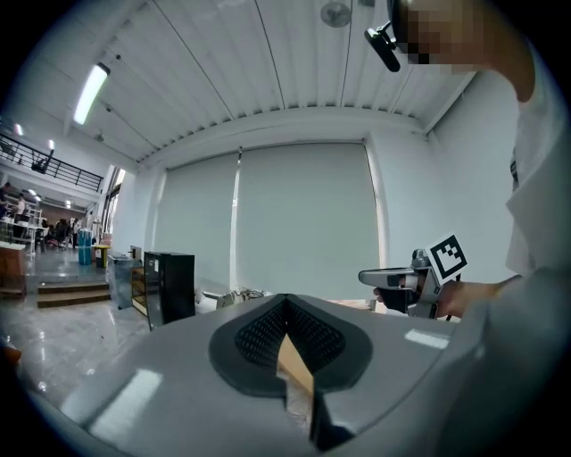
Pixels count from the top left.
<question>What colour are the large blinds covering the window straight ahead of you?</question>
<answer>The blinds are a pale grey-green.</answer>
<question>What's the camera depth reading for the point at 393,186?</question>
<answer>It's 1.19 m away.</answer>
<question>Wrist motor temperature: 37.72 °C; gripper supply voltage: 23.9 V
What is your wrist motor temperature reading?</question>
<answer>My wrist motor temperature is 37.72 °C.</answer>
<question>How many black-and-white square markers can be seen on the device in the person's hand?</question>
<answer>Just one</answer>
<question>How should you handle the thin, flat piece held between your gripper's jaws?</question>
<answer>Hold it with a gentle, steady grip so it doesn't bend or slip.</answer>
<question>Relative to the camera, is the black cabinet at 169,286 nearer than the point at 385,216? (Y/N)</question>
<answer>Y</answer>
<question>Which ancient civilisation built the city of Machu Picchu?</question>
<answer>Machu Picchu was built by the Inca.</answer>
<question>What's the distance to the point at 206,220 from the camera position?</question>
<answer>It's 1.75 m away.</answer>
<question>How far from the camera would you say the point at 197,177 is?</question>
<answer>Estimated at 1.89 m.</answer>
